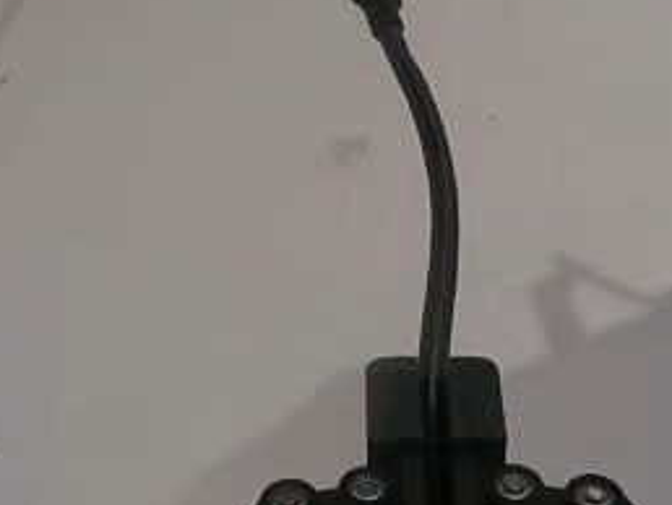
The real-world distance between point (212, 477) and point (576, 441) is approximately 0.137 m.
The real-world distance between point (655, 9) and point (631, 381) is approximately 0.190 m.
The real-world distance between point (647, 420) and point (553, 162) is approximately 0.126 m.
